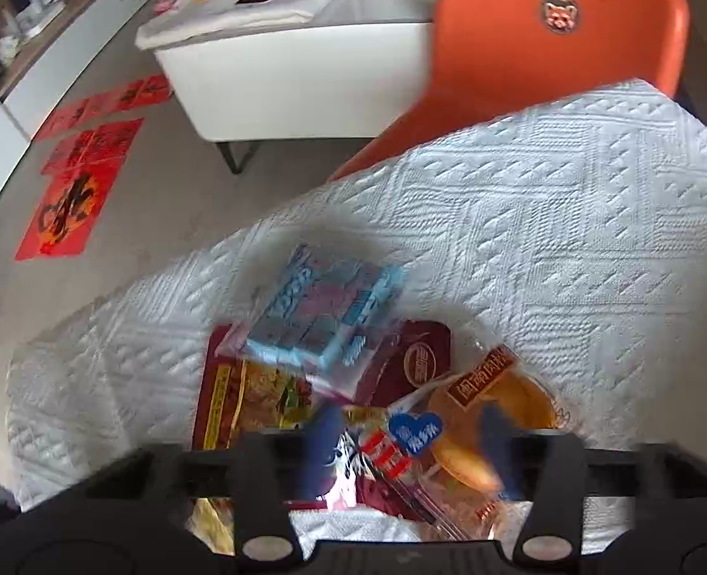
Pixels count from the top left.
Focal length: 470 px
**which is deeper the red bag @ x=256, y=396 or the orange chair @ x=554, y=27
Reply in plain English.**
Looks like the orange chair.

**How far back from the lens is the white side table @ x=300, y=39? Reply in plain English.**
Depth: 0.658 meters.

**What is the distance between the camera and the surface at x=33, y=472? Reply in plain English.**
About 0.234 meters from the camera.

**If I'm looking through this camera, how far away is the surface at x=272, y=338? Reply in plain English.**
I'd say 0.225 meters.

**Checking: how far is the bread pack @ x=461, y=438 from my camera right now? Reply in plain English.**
Maybe 0.175 meters.

